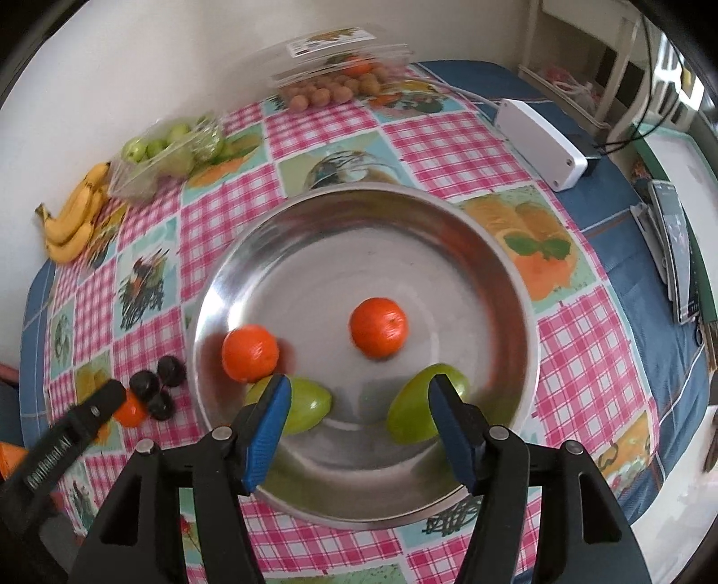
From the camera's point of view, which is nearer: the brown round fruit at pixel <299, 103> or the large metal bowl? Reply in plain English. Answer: The large metal bowl is in front.
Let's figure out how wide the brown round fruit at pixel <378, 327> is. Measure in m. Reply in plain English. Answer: Around 0.036 meters, I'd say.
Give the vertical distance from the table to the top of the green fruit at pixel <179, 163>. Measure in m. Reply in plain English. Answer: It reaches 0.044 meters.
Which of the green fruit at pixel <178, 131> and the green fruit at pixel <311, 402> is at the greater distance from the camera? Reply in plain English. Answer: That would be the green fruit at pixel <178, 131>.
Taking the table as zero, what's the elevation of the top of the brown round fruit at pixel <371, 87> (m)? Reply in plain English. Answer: It reaches 0.018 meters.
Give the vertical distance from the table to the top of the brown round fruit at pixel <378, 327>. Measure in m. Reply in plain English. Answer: It reaches 0.029 meters.
